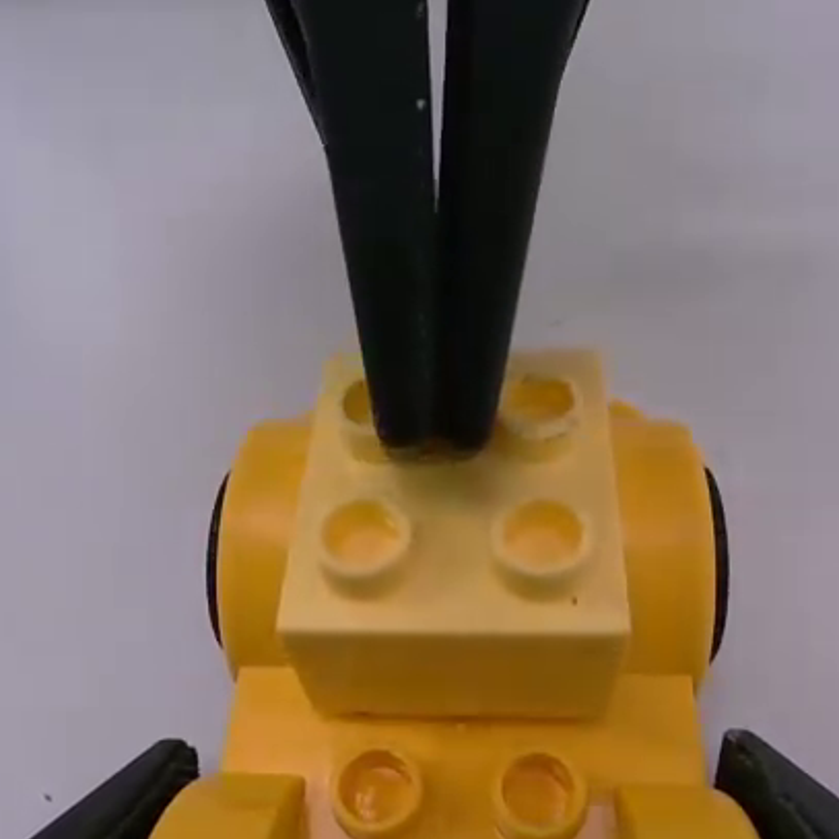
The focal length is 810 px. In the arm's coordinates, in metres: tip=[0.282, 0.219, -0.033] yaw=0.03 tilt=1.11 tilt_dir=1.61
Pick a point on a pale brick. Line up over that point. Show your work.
Pale brick: pixel (456, 638)
Spot straight below the gripper: (453, 782)
Offset right in the image ~ 0.001 m
Offset up in the image ~ 0.002 m
Image right, in the arm's axes = (cos(yaw), sin(yaw)) = (cos(0.03), sin(0.03)) = (1.000, 0.030)
Image up, in the arm's axes = (-sin(yaw), cos(yaw)) = (-0.030, 1.000)
Move = offset right * image right + offset up * image up = 0.001 * (1.000, 0.030) + 0.002 * (-0.030, 1.000) = (0.001, 0.002) m
New position = tip + move = (0.282, 0.219) + (0.001, 0.002) = (0.283, 0.221) m
Distance to move = sqrt(0.001**2 + 0.002**2) = 0.002 m
Lined up before the move (within 0.02 m)? 0.002 < 0.02, so yes
